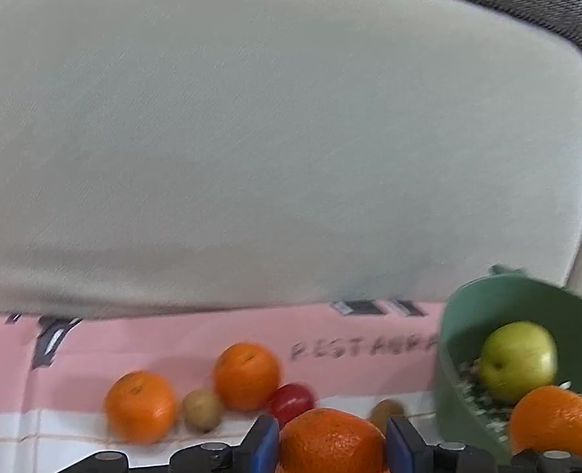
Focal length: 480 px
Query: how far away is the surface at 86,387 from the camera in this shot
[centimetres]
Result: 30.3 cm.
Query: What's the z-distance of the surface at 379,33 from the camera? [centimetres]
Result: 39.3 cm.
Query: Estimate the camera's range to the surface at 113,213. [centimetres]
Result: 37.4 cm.
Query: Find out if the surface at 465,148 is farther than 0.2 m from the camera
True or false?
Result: True.
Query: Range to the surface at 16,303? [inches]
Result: 14.9 in.
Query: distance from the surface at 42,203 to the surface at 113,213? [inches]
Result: 2.5 in.
